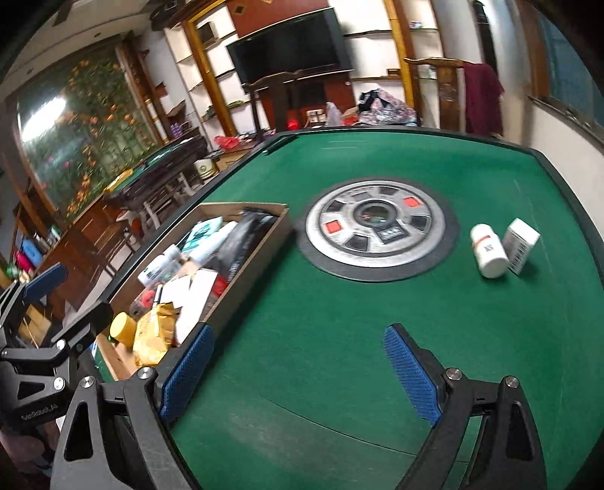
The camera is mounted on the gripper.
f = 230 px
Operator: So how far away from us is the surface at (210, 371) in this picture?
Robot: 204 mm
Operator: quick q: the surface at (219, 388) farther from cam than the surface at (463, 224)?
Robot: No
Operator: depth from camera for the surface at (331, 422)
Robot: 148 mm
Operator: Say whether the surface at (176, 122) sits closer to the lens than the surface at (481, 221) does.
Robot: No
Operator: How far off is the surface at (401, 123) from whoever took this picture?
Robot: 1458 mm
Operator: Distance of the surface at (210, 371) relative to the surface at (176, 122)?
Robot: 3688 mm
